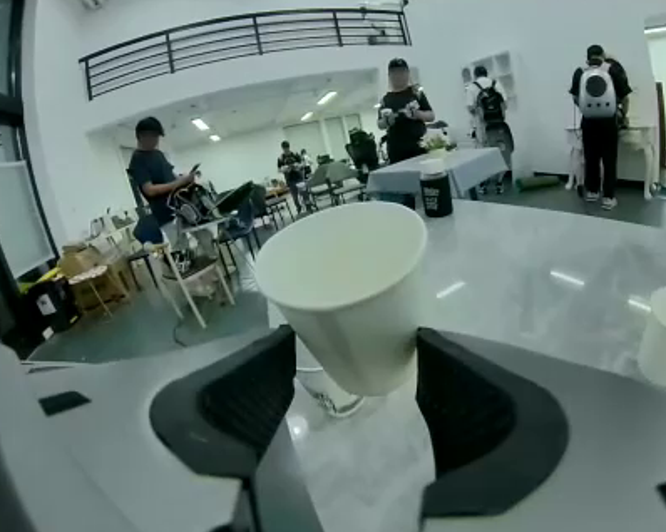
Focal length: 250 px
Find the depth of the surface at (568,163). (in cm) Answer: About 227.5 centimeters.
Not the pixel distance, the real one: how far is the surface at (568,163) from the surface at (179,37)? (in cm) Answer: About 616.0 centimeters.
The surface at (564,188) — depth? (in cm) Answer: About 230.5 centimeters.
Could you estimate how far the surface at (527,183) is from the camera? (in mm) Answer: About 2612 millimeters.
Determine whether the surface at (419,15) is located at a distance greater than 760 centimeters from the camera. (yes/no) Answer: No.
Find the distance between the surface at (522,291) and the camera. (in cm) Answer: About 31.5 centimeters.
